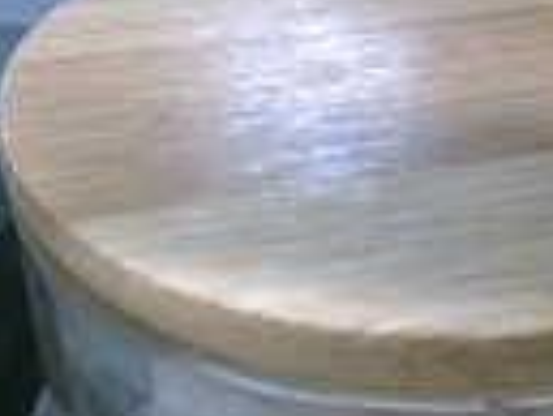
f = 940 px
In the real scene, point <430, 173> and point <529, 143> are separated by 0.8 centimeters, point to point.
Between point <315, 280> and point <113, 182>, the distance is 1.6 centimeters.
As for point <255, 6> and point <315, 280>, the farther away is point <255, 6>.
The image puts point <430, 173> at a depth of 6.1 centimeters.
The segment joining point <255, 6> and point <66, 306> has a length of 3.2 centimeters.
